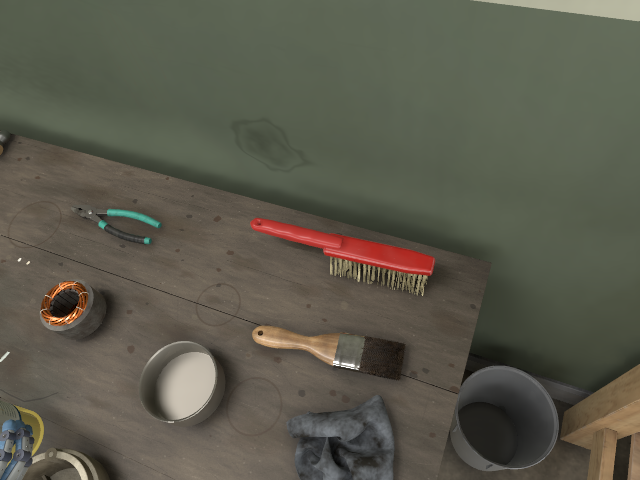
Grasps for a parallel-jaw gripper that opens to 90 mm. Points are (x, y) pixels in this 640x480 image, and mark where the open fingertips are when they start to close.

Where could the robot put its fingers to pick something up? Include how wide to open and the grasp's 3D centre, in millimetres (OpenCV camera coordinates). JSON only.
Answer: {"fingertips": [[144, 422], [166, 398]], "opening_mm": 41, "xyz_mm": [-230, 238, 692]}

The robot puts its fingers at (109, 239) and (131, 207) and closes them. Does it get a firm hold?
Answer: Yes

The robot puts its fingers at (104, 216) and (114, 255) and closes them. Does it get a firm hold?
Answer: No

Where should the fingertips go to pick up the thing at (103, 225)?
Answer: [[101, 237], [121, 207]]

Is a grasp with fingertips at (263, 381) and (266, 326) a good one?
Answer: No

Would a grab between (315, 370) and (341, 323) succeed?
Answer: Yes

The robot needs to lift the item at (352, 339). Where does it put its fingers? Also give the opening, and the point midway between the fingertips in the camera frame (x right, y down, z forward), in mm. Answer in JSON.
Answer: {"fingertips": [[323, 369], [333, 329]], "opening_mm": 60, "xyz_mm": [12, 158, 717]}

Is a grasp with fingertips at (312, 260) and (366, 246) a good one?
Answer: No

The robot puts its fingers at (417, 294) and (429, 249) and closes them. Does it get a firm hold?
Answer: No

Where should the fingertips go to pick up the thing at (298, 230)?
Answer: [[340, 272], [353, 233]]

